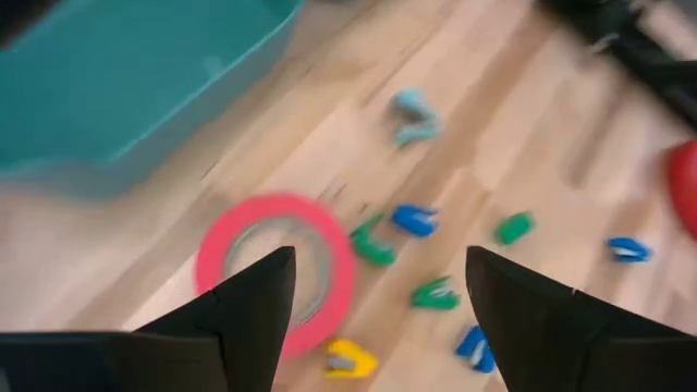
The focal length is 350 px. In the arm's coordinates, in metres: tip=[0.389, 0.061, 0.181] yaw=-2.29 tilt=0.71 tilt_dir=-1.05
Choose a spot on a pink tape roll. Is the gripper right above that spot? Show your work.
Pink tape roll: pixel (277, 205)
Spot straight below the gripper: (301, 294)
Gap right in the image ≈ -0.025 m
Gap up in the image ≈ 0.066 m
Image right, in the arm's axes = (cos(yaw), sin(yaw)) = (cos(-2.29), sin(-2.29)) = (-0.659, -0.752)
Image up, in the arm's axes = (-sin(yaw), cos(yaw)) = (0.752, -0.659)
Move = gap right * image right + gap up * image up = -0.025 * (-0.659, -0.752) + 0.066 * (0.752, -0.659) = (0.066, -0.025) m
Goal = tip + move = (0.389, 0.061) + (0.066, -0.025) = (0.455, 0.036) m
Length of the move = sqrt(0.066^2 + (-0.025)^2) = 0.071 m
Lined up (within 0.02 m)? 0.071 >= 0.02, so no
